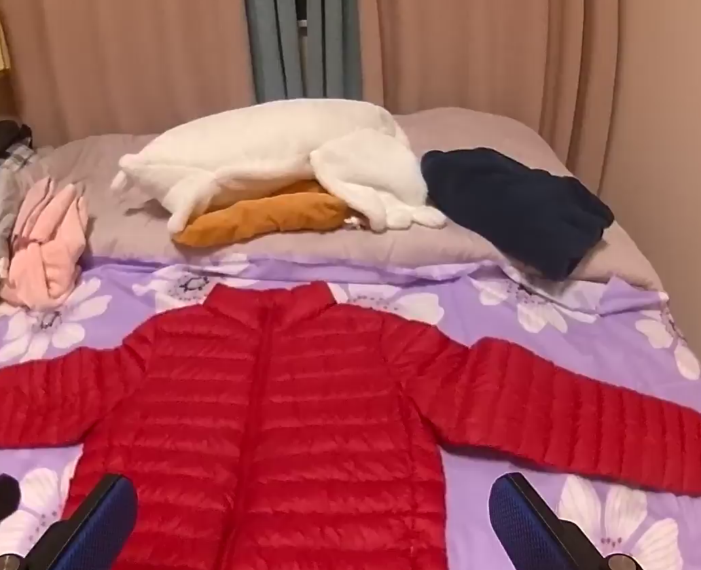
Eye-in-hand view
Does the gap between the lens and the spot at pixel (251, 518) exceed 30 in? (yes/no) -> no
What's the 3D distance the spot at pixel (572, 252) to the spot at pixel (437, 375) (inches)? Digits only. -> 13.2
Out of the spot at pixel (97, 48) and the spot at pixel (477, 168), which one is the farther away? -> spot at pixel (97, 48)
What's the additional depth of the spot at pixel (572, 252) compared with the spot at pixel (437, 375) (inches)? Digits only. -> 5.5
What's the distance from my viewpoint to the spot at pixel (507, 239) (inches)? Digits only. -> 26.5
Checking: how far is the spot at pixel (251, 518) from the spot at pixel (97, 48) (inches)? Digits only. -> 63.4
